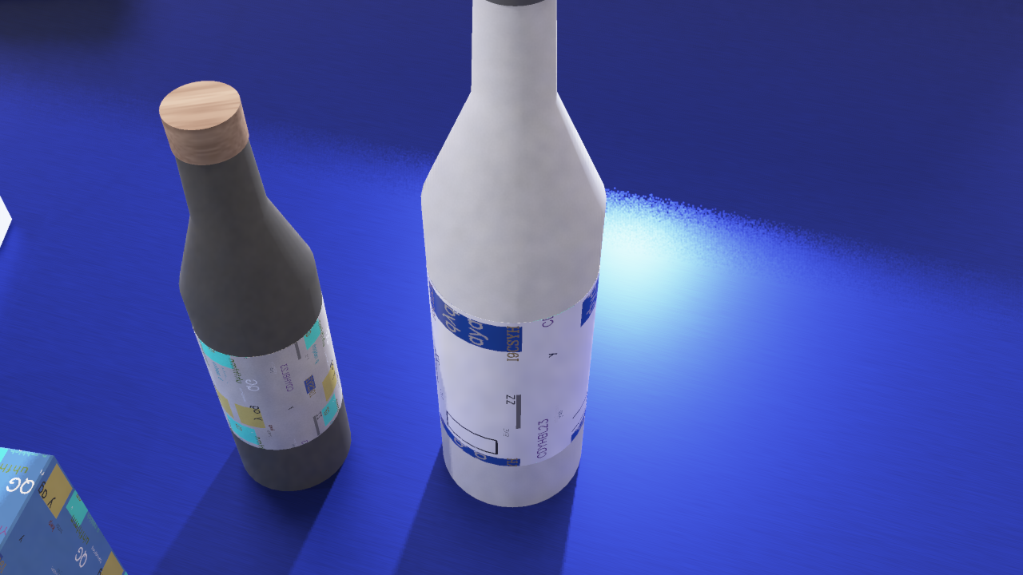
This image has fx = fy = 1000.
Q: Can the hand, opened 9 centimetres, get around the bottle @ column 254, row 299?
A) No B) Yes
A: B) Yes
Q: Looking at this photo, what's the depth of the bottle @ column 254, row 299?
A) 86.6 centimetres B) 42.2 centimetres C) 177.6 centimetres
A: B) 42.2 centimetres
